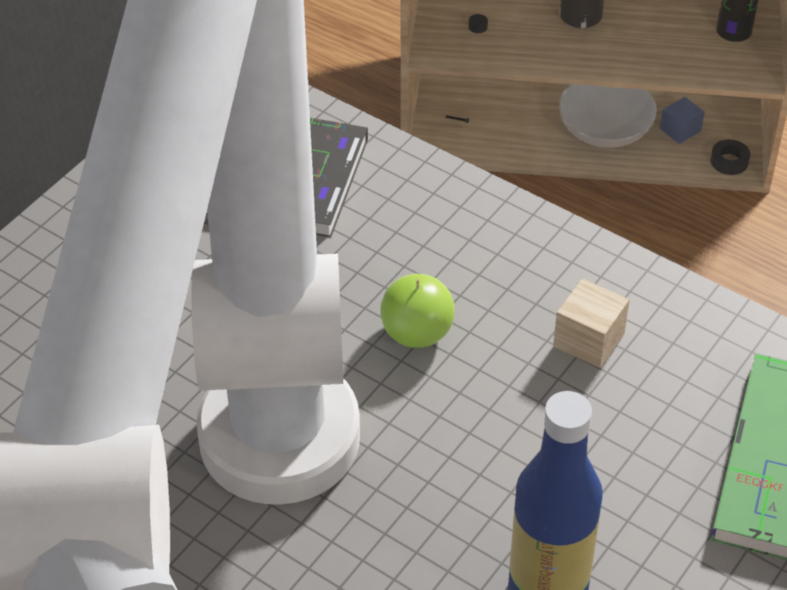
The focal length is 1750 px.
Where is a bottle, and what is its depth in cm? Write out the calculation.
Location: (557, 504)
Edges: (515, 488), (602, 495)
Apparent size = sqrt((602 - 515)**2 + (495 - 488)**2) = 87 px
Actual size ~ 5.9 cm
Depth = focal length * actual size / apparent size = 1750 * 5.9 / 87 = 118.7 cm
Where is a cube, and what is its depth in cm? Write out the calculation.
Location: (590, 323)
Edges: (575, 355), (606, 289)
Apparent size = sqrt((606 - 575)**2 + (355 - 289)**2) = 73 px
Actual size ~ 6.1 cm
Depth = focal length * actual size / apparent size = 1750 * 6.1 / 73 = 146.2 cm
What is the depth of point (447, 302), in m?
1.444
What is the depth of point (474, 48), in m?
2.496
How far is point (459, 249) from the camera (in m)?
1.545
